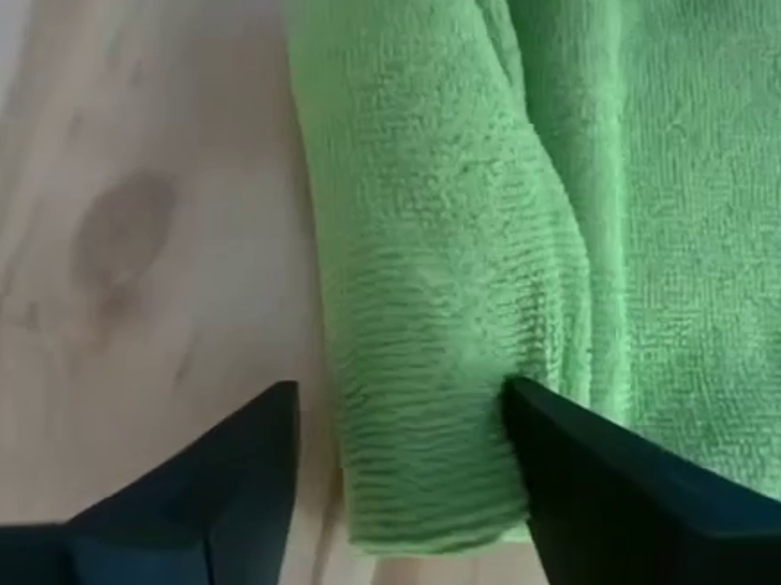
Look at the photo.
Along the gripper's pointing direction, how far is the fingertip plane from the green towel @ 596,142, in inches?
Approx. 1.3 inches.
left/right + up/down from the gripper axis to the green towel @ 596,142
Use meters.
You'd move 0.042 meters to the right and 0.045 meters up.
